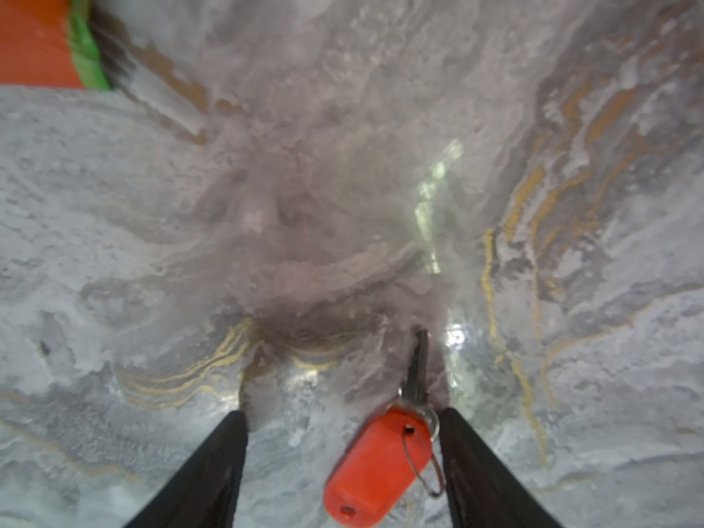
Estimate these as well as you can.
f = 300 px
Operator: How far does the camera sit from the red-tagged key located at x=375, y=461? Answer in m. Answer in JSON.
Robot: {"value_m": 0.097}
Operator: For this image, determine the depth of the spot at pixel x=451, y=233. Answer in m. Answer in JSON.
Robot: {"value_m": 0.082}
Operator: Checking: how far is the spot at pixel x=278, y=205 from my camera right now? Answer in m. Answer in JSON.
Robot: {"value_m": 0.079}
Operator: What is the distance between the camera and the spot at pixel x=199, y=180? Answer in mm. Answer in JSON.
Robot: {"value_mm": 77}
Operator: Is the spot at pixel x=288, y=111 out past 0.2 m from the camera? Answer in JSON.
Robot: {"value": false}
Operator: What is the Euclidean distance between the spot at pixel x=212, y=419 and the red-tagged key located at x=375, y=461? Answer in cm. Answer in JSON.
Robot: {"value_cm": 5.5}
